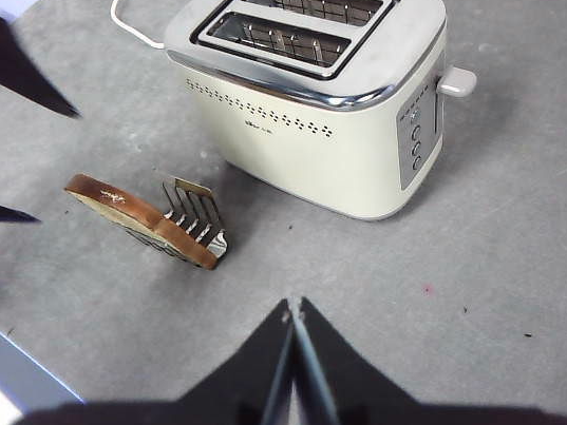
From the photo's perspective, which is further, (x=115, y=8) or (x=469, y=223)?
(x=115, y=8)

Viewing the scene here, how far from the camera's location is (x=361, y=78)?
360 mm

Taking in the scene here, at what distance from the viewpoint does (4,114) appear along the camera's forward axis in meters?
0.78

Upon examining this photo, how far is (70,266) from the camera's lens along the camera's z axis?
1.867 ft

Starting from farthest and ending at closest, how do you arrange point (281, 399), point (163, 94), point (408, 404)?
point (163, 94)
point (281, 399)
point (408, 404)

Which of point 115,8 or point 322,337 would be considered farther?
point 115,8

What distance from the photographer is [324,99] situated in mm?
363

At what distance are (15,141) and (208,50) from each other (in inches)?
17.87

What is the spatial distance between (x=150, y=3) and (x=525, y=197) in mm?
710

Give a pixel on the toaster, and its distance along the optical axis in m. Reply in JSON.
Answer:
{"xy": [307, 104], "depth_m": 0.374}

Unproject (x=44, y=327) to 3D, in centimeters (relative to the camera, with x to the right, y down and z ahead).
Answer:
(-26.1, 12.6, 52.9)

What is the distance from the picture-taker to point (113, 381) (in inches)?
18.69

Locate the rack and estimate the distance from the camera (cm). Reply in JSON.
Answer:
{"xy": [196, 214], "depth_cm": 55.1}

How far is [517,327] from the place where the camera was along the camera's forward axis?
1.341ft

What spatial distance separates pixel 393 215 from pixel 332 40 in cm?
19.5

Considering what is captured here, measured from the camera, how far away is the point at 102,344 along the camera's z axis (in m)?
0.50

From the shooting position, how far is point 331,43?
39.7 centimetres

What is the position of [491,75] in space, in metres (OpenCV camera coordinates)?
(0.252, -0.166, 0.575)

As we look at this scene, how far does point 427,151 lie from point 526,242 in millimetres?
127
